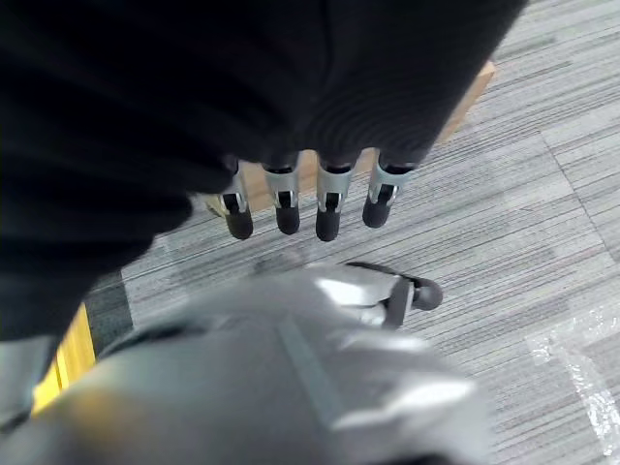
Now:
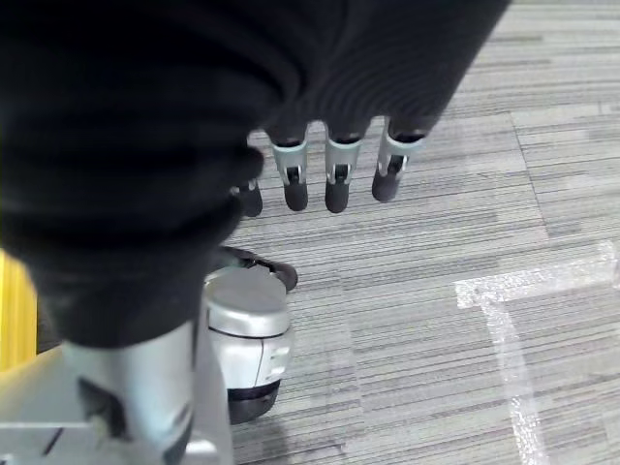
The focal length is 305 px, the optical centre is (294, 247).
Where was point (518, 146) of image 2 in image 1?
[558, 168]
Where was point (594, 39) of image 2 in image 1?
[611, 24]
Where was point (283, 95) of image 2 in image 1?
on the gripper
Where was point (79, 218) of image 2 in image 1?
on the gripper
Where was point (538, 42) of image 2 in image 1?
[551, 44]
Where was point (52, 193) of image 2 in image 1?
on the gripper
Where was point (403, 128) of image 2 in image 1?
on the gripper
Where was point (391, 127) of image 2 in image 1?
on the gripper
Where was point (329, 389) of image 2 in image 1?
out of view
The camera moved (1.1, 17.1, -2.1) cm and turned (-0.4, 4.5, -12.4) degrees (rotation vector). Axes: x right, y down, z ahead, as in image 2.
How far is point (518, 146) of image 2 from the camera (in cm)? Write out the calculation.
Same point in image 1: (558, 168)
Lens distortion: small
Corrected for the turn = (558, 168) rotated by (0.4, -4.5, 12.4) degrees = (529, 223)
Parallax in y = 223 - 146 = 77 px
Pixels from centre = 223 - 247 = -24 px
Depth = (focal length · move down - pixels from centre · move ahead) / parallax = (305 · 17.1 - (-24) · (-2.1)) / 77 = (5215.5 - 50.4) / 77 = 5165.1 / 77 = 67.1 cm
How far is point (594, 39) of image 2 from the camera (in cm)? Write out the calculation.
Same point in image 1: (611, 24)
Lens distortion: too large to triangulate
Depth ≈ 74.9 cm
